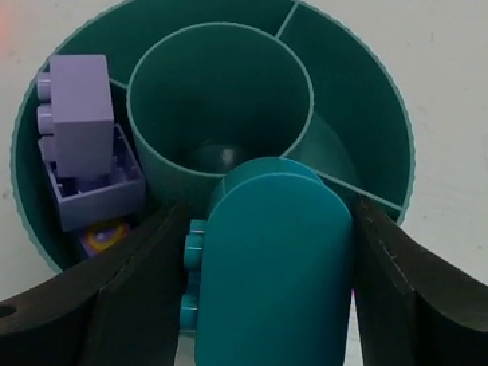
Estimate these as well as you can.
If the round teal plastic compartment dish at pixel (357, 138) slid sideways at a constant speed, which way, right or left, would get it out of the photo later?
Left.
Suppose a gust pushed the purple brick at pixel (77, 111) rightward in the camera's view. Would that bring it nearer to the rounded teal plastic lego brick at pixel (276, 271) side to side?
Yes.
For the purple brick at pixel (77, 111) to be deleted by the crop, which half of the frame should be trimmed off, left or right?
Left.
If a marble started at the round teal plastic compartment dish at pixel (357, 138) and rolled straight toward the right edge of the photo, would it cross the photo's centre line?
No.
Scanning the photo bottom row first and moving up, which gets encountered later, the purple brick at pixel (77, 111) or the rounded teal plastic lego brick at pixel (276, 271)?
The purple brick.
